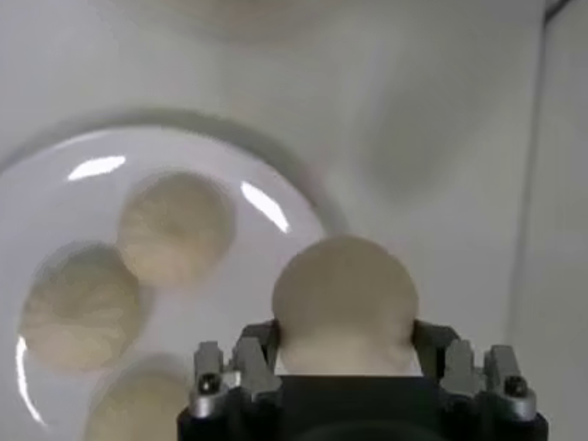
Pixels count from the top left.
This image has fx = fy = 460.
Please report the distance between the lens and the spot at (19,102).
39.5 centimetres
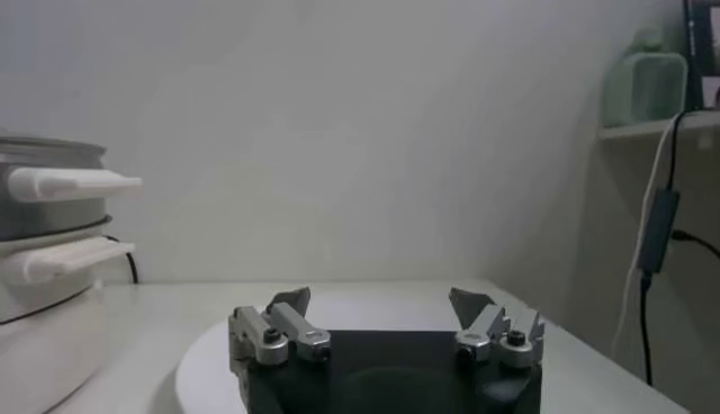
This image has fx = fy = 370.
Please report the distance between the lens and the spot at (114,333).
45.3 centimetres
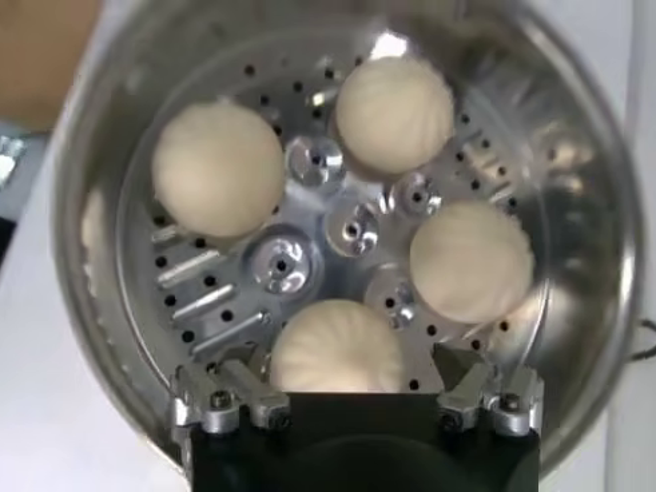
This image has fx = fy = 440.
Please report the distance between the lens and the spot at (229,88).
28.8 centimetres
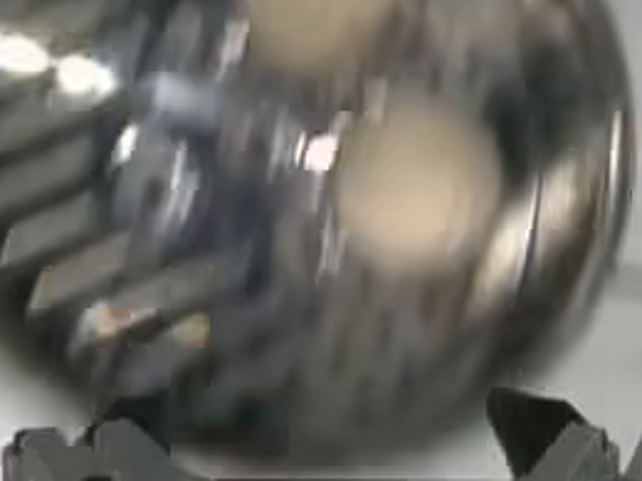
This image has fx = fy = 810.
Please report the distance between the lens and the spot at (248,159).
36.5 centimetres
